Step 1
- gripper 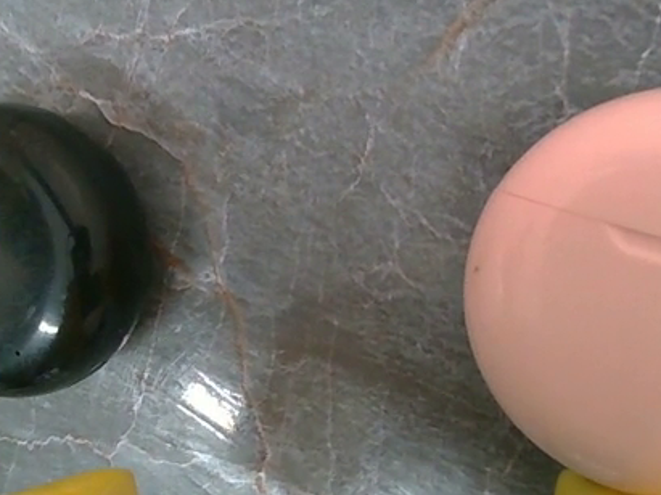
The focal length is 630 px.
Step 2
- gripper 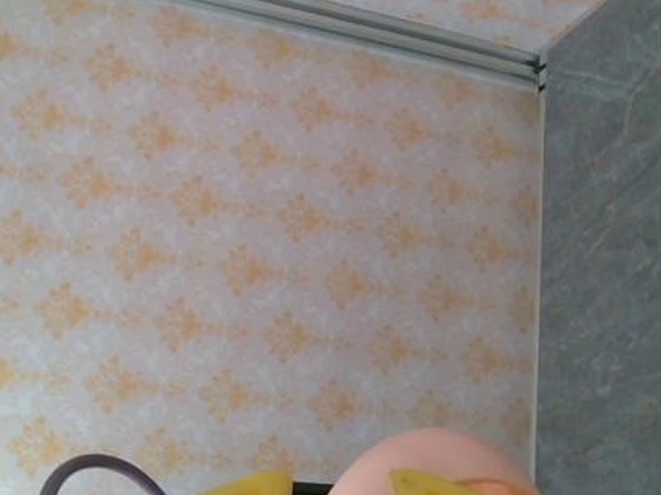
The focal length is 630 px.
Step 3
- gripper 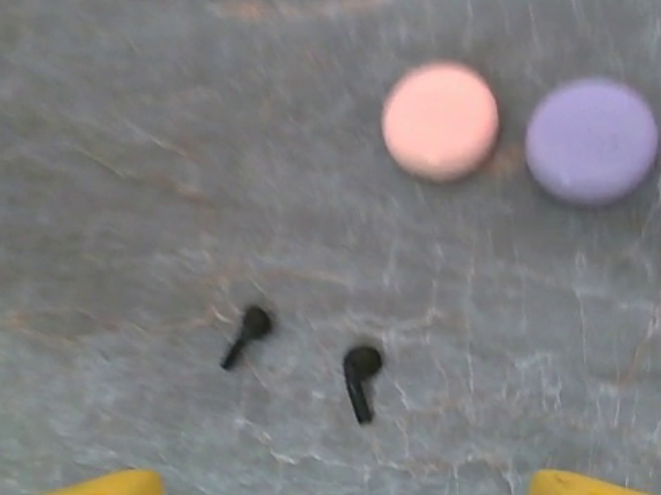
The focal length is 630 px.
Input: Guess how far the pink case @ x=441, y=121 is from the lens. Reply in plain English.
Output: I'd say 0.264 m.
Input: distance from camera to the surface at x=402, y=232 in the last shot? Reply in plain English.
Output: Somewhere near 0.278 m.
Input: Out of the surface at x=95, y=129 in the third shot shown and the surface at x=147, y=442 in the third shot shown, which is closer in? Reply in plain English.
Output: Should be the surface at x=147, y=442 in the third shot shown.
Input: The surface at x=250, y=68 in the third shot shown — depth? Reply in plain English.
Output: Somewhere near 0.328 m.
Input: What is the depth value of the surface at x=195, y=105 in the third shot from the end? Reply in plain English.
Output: That's 0.106 m.
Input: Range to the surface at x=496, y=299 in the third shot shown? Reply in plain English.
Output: Roughly 0.257 m from the viewpoint.
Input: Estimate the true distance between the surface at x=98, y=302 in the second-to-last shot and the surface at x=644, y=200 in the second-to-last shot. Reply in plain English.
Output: Estimated: 0.569 m.
